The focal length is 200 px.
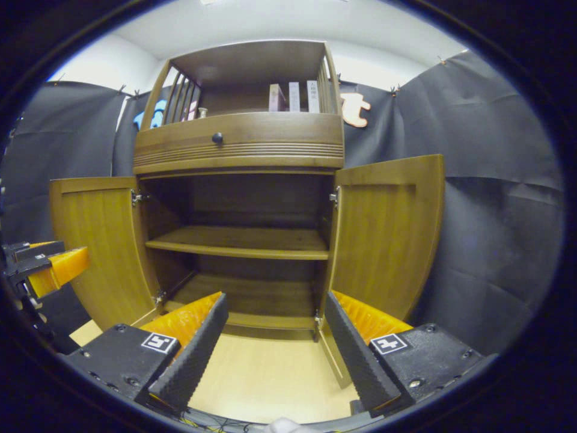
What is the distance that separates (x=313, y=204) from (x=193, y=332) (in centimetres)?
72.4

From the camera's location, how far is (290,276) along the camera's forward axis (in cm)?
83.8

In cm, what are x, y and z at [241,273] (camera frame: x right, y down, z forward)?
(-21.6, 30.1, 82.8)

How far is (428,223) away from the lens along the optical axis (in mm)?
159

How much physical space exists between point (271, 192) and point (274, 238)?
0.896ft

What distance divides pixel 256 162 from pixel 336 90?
0.30 metres

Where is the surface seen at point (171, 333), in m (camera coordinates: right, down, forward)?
(-0.065, 0.075, 0.074)

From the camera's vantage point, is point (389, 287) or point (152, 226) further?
point (152, 226)

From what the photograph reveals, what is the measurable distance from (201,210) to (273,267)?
16.86 inches

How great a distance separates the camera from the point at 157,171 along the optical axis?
40.6cm

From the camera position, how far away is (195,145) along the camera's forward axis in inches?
15.83

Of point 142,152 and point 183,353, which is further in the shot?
point 142,152

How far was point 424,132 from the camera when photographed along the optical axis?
732 mm

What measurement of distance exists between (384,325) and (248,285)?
0.75 m

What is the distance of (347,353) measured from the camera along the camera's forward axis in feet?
0.27

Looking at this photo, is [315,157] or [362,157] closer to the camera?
[315,157]

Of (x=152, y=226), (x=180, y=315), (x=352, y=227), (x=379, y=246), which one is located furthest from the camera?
(x=152, y=226)

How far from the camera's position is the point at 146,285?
0.44 m

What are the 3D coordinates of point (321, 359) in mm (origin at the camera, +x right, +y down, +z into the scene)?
(113, 509, 436)

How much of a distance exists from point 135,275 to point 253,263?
0.52 meters

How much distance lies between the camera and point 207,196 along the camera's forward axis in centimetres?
75.8

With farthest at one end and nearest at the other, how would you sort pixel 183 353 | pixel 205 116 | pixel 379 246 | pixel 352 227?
pixel 205 116
pixel 352 227
pixel 379 246
pixel 183 353

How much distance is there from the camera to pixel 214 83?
0.69 metres
